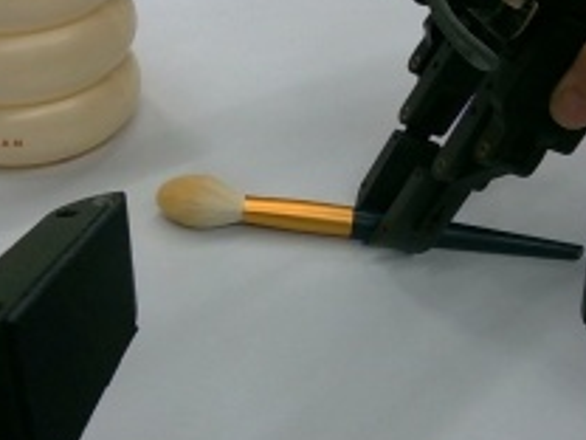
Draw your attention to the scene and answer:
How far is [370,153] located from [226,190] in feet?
0.28

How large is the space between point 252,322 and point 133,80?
0.13m

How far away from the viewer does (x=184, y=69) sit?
347mm

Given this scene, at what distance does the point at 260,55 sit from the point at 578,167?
192mm

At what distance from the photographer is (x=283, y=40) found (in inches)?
14.99

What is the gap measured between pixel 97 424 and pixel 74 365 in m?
0.13

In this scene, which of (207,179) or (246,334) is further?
(207,179)

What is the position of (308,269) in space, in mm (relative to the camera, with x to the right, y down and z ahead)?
(6, 20, 248)

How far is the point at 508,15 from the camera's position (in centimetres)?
18.9

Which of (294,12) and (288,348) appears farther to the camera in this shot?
(294,12)

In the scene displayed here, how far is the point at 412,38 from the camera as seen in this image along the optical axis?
404mm

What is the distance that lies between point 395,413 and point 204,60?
0.23 meters

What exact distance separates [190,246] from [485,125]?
124 millimetres

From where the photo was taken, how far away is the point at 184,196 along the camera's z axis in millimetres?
250

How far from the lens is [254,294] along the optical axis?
23.7 cm

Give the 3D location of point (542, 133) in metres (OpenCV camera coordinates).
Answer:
(0.080, -0.028, 0.193)

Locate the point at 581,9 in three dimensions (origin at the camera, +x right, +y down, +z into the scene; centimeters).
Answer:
(8.5, -6.2, 17.3)

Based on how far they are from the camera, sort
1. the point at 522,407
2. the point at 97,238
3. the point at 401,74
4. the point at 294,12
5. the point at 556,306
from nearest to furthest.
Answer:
the point at 97,238 < the point at 522,407 < the point at 556,306 < the point at 401,74 < the point at 294,12

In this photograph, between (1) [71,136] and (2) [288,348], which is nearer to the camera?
(2) [288,348]

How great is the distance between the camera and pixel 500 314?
0.791 feet

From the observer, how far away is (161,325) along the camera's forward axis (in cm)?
22.2

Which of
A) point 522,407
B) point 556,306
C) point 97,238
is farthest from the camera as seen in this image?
point 556,306

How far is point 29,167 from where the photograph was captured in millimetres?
275
